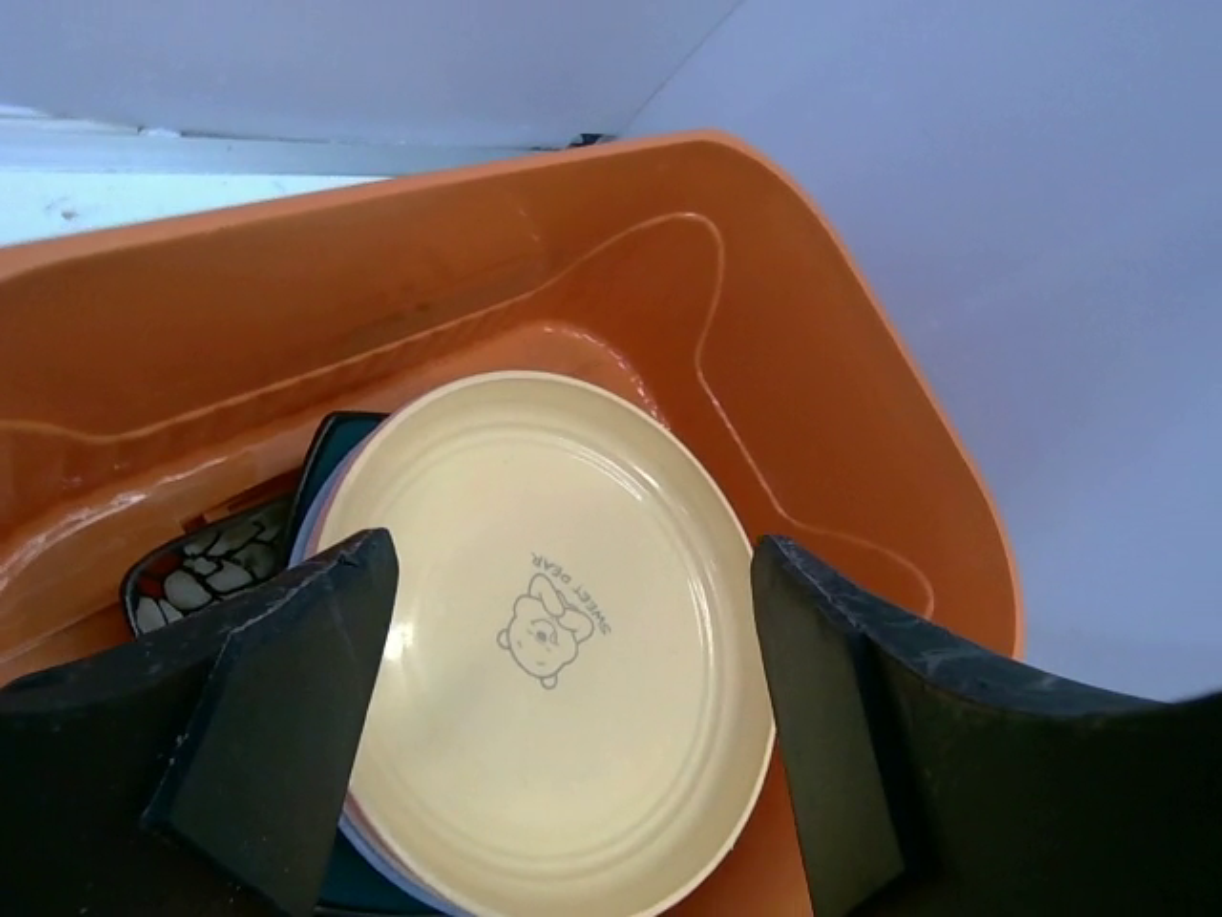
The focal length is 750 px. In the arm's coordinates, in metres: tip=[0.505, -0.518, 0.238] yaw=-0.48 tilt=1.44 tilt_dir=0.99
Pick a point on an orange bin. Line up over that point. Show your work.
Orange bin: pixel (176, 352)
Where the gripper would land: (337, 674)
Offset right in the picture ≈ -0.073 m
Offset up in the picture ≈ 0.073 m
Picture right, in the arm's axes = (cos(yaw), sin(yaw)) = (cos(-0.48), sin(-0.48)) = (0.887, -0.462)
Picture up, in the arm's axes = (-sin(yaw), cos(yaw)) = (0.462, 0.887)
Move = offset right × picture right + offset up × picture up = -0.073 × (0.887, -0.462) + 0.073 × (0.462, 0.887) = (-0.031, 0.098) m
New position = tip + move = (0.505, -0.518) + (-0.031, 0.098) = (0.474, -0.420) m
Distance to move = √((-0.031)² + 0.098²) = 0.103 m
Lined up to begin with (within 0.02 m)? 0.103 ≥ 0.02, so no
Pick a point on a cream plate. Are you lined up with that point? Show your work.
Cream plate: pixel (566, 744)
Where the gripper would land: (337, 674)
Offset right in the picture ≈ 0.089 m
Offset up in the picture ≈ -0.012 m
Picture right, in the arm's axes = (cos(yaw), sin(yaw)) = (cos(-0.48), sin(-0.48)) = (0.887, -0.462)
Picture up, in the arm's axes = (-sin(yaw), cos(yaw)) = (0.462, 0.887)
Move = offset right × picture right + offset up × picture up = 0.089 × (0.887, -0.462) + (-0.012) × (0.462, 0.887) = (0.073, -0.052) m
New position = tip + move = (0.505, -0.518) + (0.073, -0.052) = (0.578, -0.570) m
Distance to move = √(0.073² + (-0.052)²) = 0.090 m
Lined up (within 0.02 m)? 0.090 ≥ 0.02, so no
